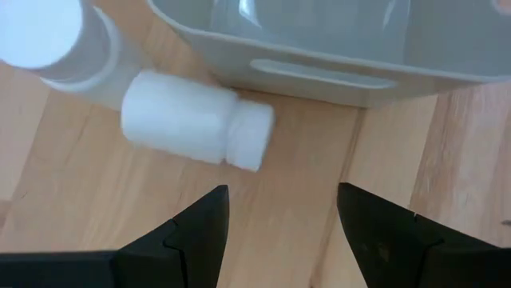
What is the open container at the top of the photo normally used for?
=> It is normally used for holding or storing things.
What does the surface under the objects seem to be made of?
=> It seems to be made of wood.
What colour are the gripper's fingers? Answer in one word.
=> Black
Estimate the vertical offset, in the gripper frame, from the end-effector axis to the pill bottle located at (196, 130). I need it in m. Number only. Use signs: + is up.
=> 0.021
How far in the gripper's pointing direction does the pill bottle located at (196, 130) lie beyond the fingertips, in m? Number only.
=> 0.020
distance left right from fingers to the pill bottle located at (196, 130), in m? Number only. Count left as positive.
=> 0.039
